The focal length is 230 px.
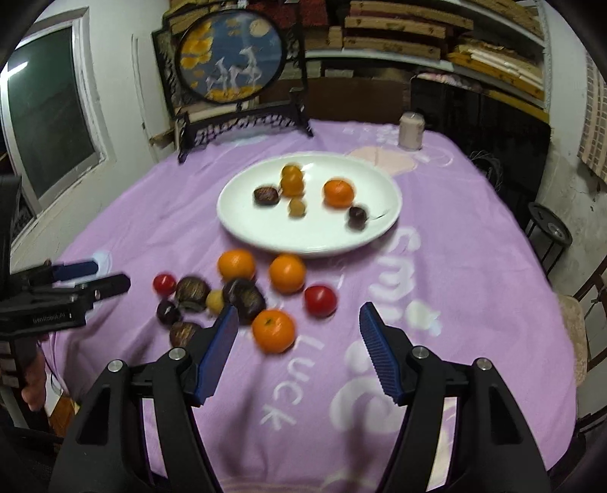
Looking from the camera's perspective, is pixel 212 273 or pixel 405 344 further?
pixel 212 273

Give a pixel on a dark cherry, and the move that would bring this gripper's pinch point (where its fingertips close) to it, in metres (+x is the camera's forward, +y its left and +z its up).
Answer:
[357, 216], offset (0.140, -0.067, 0.074)

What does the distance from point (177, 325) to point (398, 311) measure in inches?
8.18

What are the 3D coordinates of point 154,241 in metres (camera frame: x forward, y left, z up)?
(0.305, 0.222, 0.009)

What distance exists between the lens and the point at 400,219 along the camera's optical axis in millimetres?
301

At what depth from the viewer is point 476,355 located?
0.152 m

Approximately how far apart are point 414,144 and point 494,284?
1.388ft

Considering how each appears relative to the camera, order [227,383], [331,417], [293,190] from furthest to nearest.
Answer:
[293,190]
[227,383]
[331,417]

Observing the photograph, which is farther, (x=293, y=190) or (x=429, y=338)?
(x=293, y=190)

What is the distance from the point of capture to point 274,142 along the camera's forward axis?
58.7cm

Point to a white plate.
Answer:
(242, 224)

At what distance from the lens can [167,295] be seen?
0.745 feet

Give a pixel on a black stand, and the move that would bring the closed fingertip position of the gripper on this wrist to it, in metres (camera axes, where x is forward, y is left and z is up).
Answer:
[242,121], offset (0.466, 0.170, 0.404)

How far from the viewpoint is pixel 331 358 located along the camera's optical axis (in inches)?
7.08

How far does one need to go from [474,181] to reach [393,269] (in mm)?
320

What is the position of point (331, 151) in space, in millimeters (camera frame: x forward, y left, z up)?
(503, -69, 222)

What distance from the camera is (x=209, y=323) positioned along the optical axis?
212 mm

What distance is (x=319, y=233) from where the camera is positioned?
28.6cm

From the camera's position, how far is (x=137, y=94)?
956mm

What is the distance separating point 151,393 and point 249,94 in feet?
2.243

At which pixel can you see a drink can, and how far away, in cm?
[410,131], 47.4 cm
